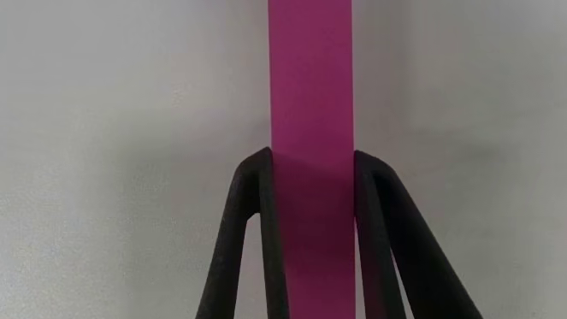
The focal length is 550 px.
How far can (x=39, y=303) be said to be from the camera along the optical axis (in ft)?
0.47

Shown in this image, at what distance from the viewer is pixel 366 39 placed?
0.14 m

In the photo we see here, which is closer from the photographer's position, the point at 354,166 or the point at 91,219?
the point at 354,166

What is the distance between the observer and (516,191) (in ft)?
0.47

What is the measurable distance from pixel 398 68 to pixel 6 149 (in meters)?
0.10

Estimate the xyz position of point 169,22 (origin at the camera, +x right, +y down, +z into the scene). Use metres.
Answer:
(-0.029, -0.035, 0.144)

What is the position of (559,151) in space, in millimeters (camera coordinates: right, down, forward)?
(72, -2, 145)

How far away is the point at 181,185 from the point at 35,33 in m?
0.06

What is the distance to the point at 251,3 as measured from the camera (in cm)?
14.4

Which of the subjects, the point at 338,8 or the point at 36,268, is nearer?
the point at 338,8

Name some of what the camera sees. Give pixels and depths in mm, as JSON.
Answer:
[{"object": "pink bar", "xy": [311, 61], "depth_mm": 118}]

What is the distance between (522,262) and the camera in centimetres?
14.5

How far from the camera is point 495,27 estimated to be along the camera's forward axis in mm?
145

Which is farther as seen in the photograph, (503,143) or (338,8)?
(503,143)

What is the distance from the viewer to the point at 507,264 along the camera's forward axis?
0.14 meters

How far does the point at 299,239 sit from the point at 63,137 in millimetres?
69

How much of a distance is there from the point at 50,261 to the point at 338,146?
0.271 ft

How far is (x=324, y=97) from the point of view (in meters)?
0.12
